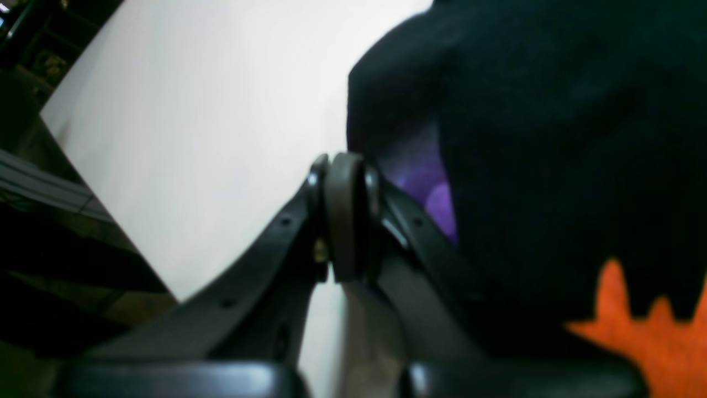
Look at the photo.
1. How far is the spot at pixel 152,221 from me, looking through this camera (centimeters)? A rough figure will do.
21 cm.
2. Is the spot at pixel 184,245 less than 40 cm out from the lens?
Yes.
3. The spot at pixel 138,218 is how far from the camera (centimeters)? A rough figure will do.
21 cm.
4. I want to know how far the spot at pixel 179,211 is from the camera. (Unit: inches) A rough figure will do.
8 in.
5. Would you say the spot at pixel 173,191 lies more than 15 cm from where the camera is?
Yes.
